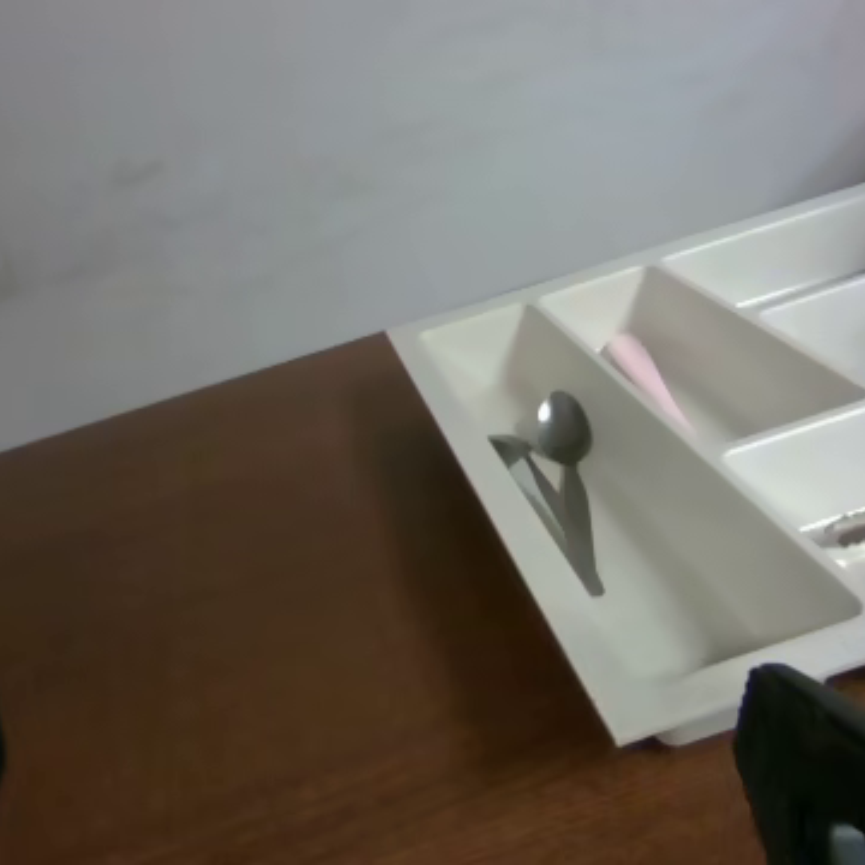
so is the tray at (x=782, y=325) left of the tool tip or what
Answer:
no
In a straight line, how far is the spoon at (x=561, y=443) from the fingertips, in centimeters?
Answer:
34.4 cm
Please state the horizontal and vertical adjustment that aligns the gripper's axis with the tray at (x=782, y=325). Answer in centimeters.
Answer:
21.7 cm to the right, 5.8 cm down
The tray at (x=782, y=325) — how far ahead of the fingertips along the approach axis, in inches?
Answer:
12.9 in
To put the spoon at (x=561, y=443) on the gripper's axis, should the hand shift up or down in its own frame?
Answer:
down
